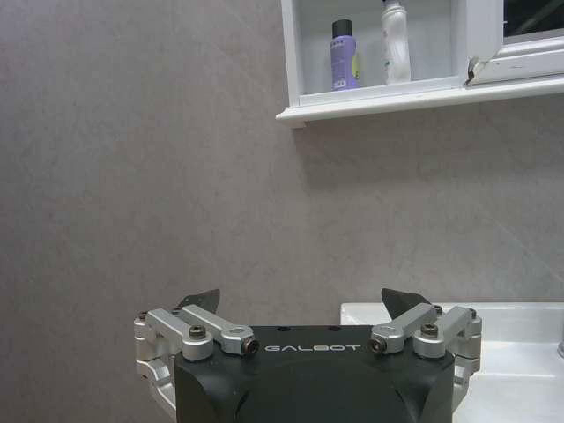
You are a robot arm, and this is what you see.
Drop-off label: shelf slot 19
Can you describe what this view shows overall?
A dark robotic gripper with silver linkages reaches in from the bottom, facing a plain grey wall. Above it is a white wall-mounted shelf unit holding a couple of containers, and a glossy white surface sits at the lower right.
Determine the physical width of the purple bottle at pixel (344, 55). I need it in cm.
4.3 cm
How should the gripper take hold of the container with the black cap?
Grip it gently around the middle of its body and lift it clear of the shelf before pulling it away.
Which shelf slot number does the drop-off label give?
The label gives shelf slot 19.
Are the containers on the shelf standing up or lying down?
They are both standing upright.
